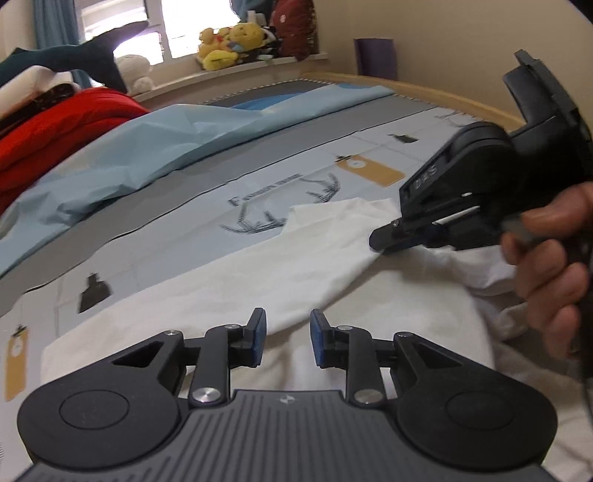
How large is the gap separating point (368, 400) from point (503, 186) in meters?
0.169

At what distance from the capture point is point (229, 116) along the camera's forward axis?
62.8cm

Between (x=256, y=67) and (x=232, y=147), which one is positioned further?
(x=256, y=67)

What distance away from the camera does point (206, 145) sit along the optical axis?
55.1 cm

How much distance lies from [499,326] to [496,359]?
0.031 meters

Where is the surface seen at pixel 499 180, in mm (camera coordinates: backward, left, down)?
(-138, -135, -44)

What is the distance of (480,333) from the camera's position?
17.4cm

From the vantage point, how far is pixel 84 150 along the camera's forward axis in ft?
1.524

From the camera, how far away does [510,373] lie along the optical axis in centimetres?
16.0

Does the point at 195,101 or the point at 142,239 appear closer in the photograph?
the point at 142,239

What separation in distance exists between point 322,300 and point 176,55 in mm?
2132

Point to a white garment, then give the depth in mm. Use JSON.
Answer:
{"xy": [222, 282], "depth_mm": 245}

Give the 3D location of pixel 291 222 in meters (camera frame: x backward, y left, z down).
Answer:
(-0.344, -0.002, -0.033)

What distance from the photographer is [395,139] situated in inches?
21.13

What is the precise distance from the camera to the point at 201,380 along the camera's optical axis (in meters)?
0.067

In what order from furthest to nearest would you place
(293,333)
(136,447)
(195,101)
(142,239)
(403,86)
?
(195,101) > (403,86) > (142,239) > (293,333) > (136,447)

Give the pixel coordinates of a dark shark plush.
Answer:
[74,56]

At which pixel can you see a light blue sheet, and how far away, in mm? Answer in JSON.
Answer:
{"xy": [148, 148], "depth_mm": 517}

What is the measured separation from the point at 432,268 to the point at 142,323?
27.0 cm

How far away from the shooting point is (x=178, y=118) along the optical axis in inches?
21.00

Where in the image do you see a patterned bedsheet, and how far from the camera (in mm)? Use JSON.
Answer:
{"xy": [282, 167], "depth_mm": 484}
